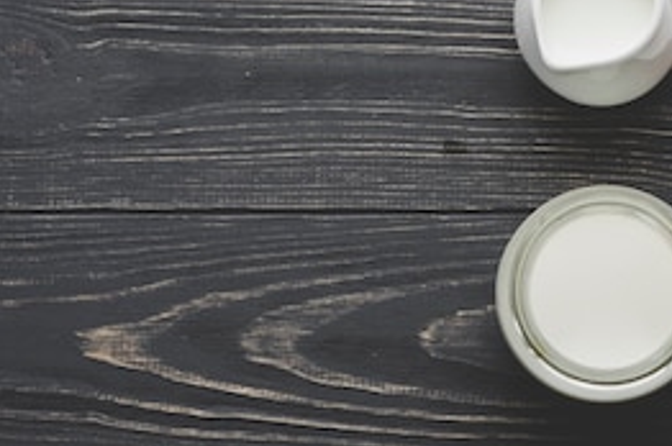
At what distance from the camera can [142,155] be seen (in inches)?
47.5

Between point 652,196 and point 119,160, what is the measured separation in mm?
402

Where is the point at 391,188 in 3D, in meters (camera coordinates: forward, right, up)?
(1.18, 0.04, 0.03)

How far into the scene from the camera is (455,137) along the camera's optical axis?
1172mm

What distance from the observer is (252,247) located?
1187 mm

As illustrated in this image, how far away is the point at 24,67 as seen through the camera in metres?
1.23

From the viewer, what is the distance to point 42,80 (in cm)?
122

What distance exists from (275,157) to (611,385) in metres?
0.32

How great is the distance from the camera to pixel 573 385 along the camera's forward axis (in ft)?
3.44

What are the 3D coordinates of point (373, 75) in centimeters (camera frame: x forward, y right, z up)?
(119, 3, 11)

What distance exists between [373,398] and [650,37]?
13.4 inches

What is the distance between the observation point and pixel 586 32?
3.53 ft

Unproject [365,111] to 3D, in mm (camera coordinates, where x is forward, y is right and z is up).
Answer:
(1185, 23, 83)

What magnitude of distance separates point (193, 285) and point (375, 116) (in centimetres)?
19

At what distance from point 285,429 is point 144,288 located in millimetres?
150

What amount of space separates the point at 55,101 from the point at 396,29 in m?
0.26

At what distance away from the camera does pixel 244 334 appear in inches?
46.5

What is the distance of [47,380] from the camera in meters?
1.20
